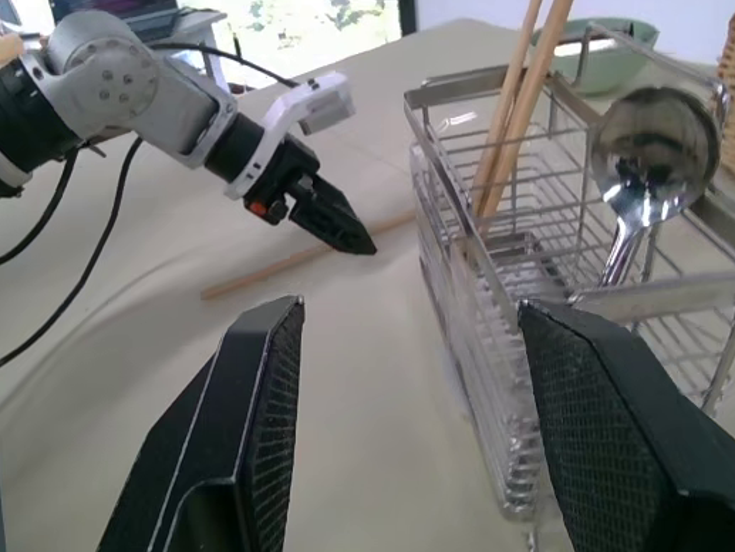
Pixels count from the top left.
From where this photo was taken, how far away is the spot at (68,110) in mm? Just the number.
301
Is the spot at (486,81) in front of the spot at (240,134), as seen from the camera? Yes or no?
yes
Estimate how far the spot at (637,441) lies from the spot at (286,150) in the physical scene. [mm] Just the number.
342
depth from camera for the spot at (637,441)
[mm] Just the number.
64
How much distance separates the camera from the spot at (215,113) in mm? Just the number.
352
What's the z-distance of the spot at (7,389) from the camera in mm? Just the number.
371
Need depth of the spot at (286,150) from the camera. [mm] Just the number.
379
